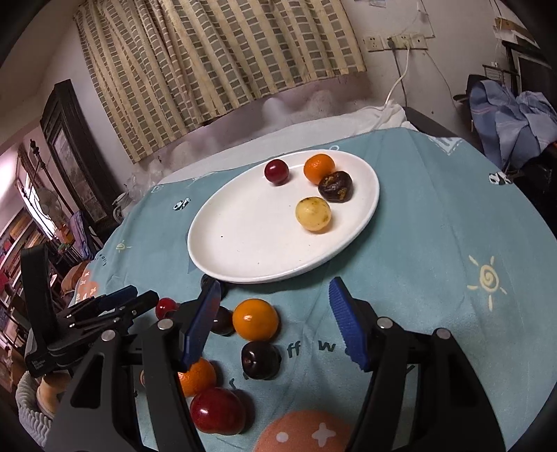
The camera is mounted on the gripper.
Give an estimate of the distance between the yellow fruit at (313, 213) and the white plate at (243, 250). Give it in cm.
10 centimeters

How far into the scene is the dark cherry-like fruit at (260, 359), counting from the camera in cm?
13 centimeters

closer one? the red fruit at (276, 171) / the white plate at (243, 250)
The white plate

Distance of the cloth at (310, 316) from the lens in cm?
16 centimeters

